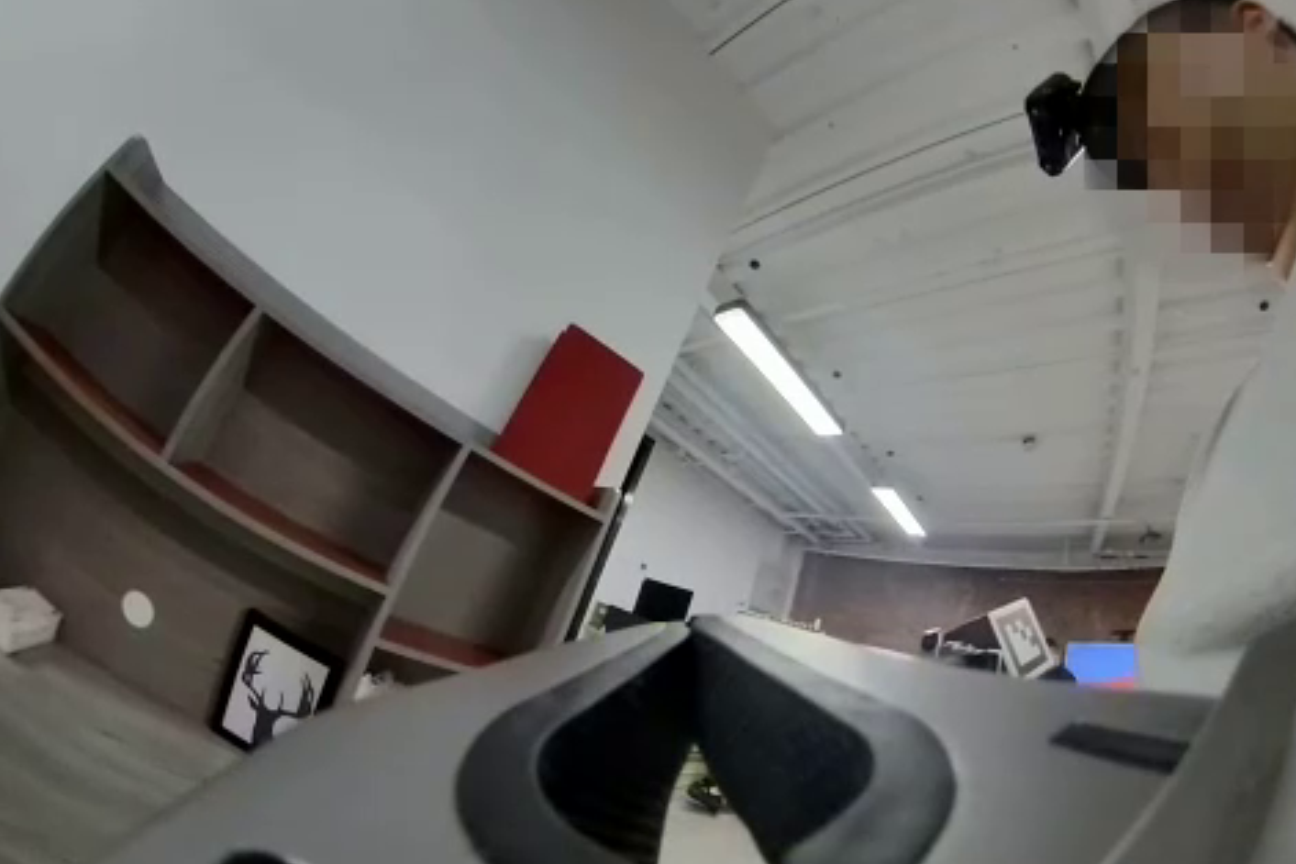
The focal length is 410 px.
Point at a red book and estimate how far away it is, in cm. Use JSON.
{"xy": [568, 422], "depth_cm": 66.4}
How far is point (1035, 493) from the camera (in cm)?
293.3
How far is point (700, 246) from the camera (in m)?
1.08
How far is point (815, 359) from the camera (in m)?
2.62
